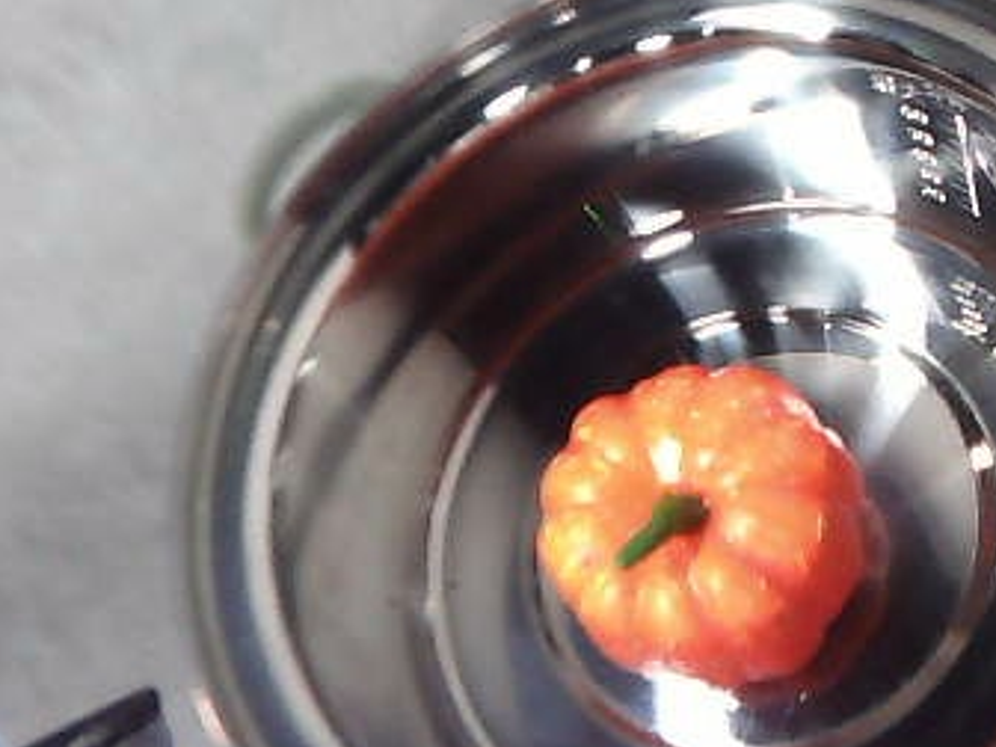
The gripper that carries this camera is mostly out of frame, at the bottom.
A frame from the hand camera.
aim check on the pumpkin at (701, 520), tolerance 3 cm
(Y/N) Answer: N
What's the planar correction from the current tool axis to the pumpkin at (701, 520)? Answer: right: 1.7 cm, down: 5.0 cm
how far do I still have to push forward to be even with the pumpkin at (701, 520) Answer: 16.6 cm
